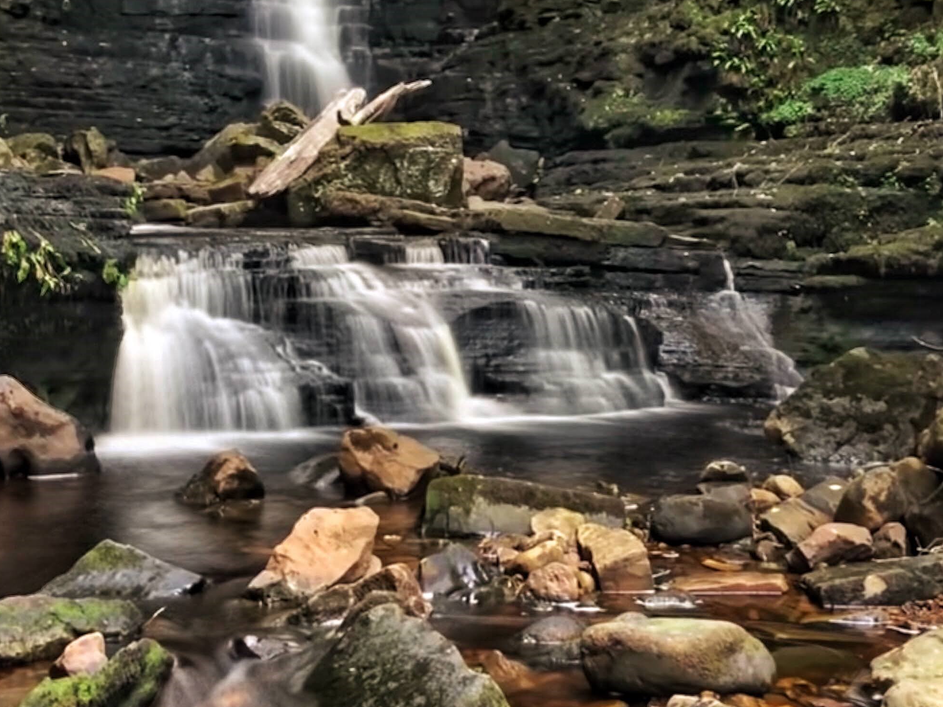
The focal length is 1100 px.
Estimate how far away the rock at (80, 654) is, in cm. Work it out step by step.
Opposite edges: (54, 660), (108, 660)
Real size ~ 18.4 cm
Apparent size = 108 - 54 = 54 px
Depth = focal length * real size / apparent size = 1100 * 18.4 / 54 = 374.8 cm
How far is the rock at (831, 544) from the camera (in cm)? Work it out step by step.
Opposite edges: (789, 557), (873, 539)
Real size ~ 39.9 cm
Apparent size = sqrt((873 - 789)**2 + (557 - 539)**2) = 86 px
Depth = focal length * real size / apparent size = 1100 * 39.9 / 86 = 510.3 cm
